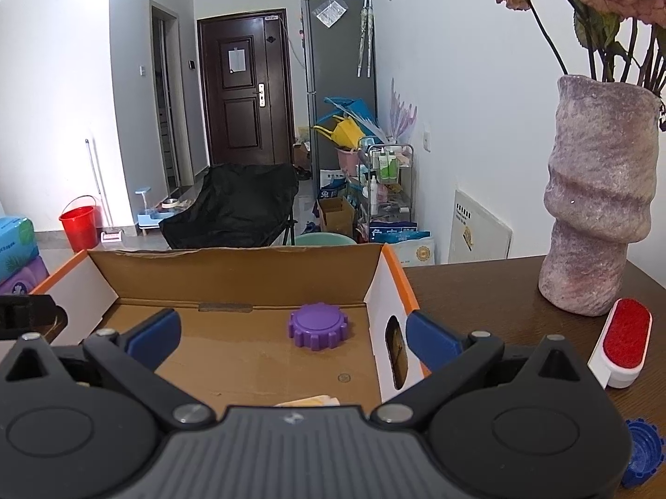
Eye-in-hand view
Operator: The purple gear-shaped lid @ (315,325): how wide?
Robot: Roughly 5.2 centimeters.
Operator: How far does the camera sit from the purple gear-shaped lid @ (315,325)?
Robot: Depth: 29.0 centimeters.
